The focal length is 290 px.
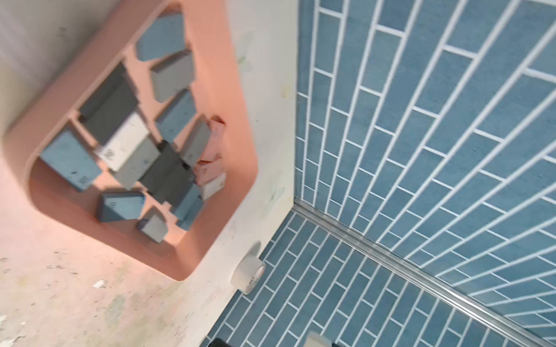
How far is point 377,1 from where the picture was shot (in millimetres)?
403

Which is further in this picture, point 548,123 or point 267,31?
point 548,123

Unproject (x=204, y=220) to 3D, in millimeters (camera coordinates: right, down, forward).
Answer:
(-108, 64, 396)

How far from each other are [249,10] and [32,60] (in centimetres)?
22.3

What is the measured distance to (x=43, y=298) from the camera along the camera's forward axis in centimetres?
21.6

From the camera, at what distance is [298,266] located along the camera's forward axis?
863 mm

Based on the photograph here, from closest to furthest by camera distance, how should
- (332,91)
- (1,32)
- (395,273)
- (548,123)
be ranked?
(1,32)
(548,123)
(332,91)
(395,273)

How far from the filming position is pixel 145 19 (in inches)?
6.80

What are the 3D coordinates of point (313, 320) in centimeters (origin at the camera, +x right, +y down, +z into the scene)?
(10.1, 39.5, 79.1)

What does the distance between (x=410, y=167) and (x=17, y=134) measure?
0.58m

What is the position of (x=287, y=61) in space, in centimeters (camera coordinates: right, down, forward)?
(0.8, -14.8, 45.3)

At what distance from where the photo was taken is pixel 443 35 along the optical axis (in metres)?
0.39

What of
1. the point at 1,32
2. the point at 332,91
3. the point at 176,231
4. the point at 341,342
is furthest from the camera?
the point at 341,342

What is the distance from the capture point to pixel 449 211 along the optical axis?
60.3 cm

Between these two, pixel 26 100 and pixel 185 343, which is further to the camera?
pixel 185 343

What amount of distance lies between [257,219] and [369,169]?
258 millimetres

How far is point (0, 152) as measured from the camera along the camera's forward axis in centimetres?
15.6

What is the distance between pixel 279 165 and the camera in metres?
0.63

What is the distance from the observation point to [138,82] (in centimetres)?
22.8

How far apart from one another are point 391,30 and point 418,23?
31mm

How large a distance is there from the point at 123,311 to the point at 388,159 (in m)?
0.52

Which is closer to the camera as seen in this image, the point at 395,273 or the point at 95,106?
the point at 95,106

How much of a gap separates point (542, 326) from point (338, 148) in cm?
61.3
